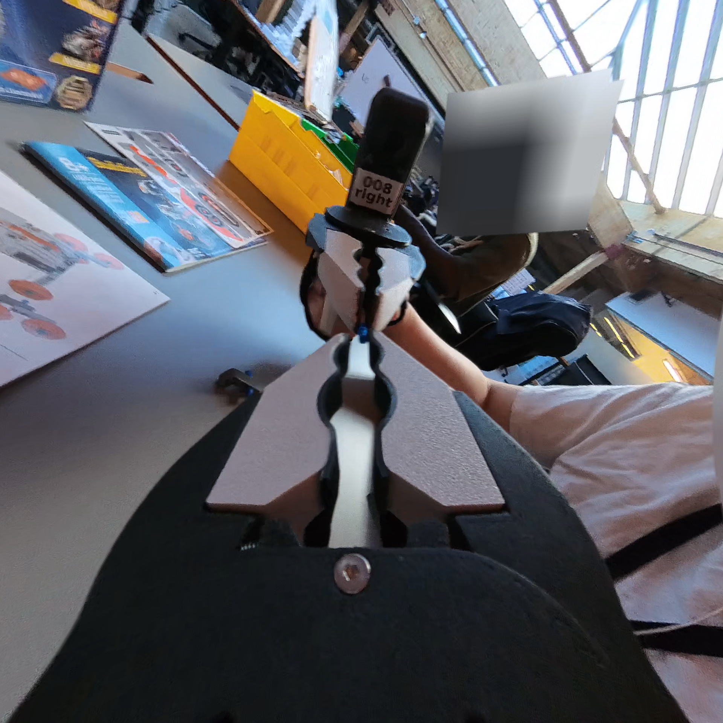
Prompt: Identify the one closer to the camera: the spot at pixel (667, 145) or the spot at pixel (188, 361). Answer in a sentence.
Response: Between the spot at pixel (667, 145) and the spot at pixel (188, 361), the lens is nearest to the spot at pixel (188, 361).

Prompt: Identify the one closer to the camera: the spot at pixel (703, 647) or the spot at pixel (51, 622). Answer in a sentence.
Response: Between the spot at pixel (703, 647) and the spot at pixel (51, 622), the lens is nearest to the spot at pixel (51, 622).

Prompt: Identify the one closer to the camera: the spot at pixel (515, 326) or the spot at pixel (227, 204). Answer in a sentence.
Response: Between the spot at pixel (515, 326) and the spot at pixel (227, 204), the lens is nearest to the spot at pixel (227, 204).

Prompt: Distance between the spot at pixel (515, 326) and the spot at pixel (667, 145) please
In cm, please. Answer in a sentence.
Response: The distance from the spot at pixel (515, 326) to the spot at pixel (667, 145) is 663.0 centimeters.

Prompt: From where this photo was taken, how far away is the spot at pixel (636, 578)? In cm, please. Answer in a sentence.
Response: Judging by eye, the spot at pixel (636, 578) is 24.9 centimeters from the camera.

